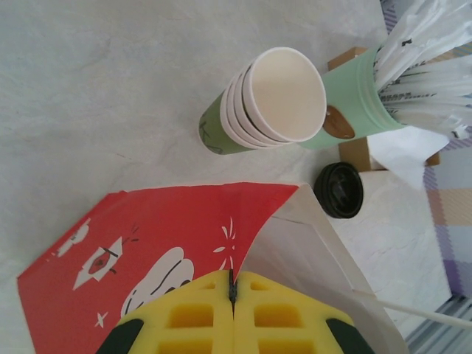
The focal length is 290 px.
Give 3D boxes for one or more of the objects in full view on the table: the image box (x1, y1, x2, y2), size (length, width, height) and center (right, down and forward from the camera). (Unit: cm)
1. paper cup: [243, 47, 327, 142]; [8.8, 8.4, 15.6]; [1.1, -6.8, 32.9] cm
2. black plastic lid: [313, 162, 364, 218]; [8.5, 8.5, 3.5]; [16.2, 2.2, 47.3] cm

